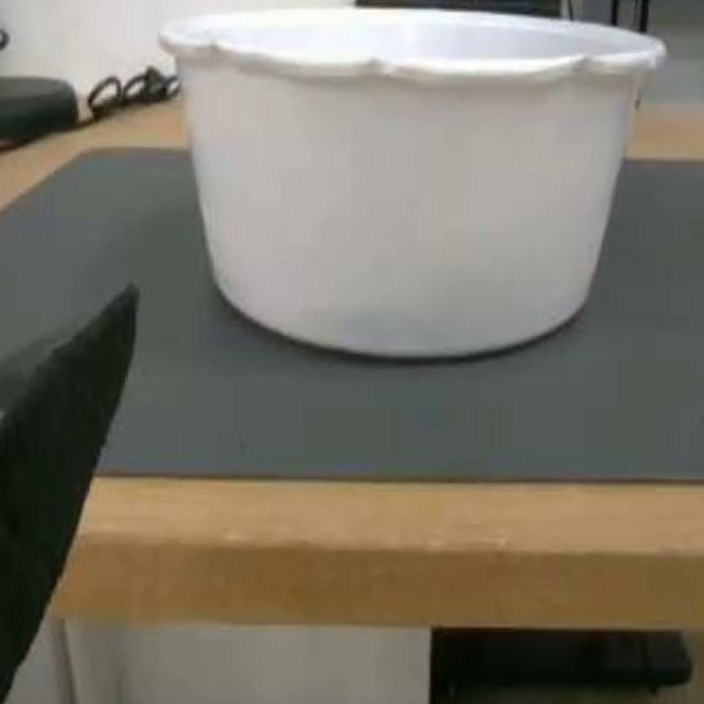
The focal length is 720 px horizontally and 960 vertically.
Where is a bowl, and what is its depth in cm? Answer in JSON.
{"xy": [416, 178], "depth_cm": 27.2}
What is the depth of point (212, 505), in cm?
23.2
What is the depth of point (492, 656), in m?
1.341
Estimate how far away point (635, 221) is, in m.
0.456
